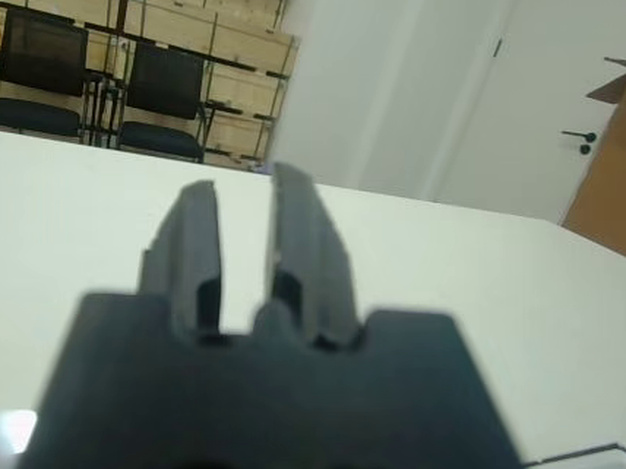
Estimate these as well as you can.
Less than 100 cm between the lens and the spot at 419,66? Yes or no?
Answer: no
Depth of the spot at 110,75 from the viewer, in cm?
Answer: 222 cm
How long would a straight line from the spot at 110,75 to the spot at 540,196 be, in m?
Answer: 2.35 m
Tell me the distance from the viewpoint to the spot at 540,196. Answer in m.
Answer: 2.40 m
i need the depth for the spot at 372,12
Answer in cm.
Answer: 263 cm
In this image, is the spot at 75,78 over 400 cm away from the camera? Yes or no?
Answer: no
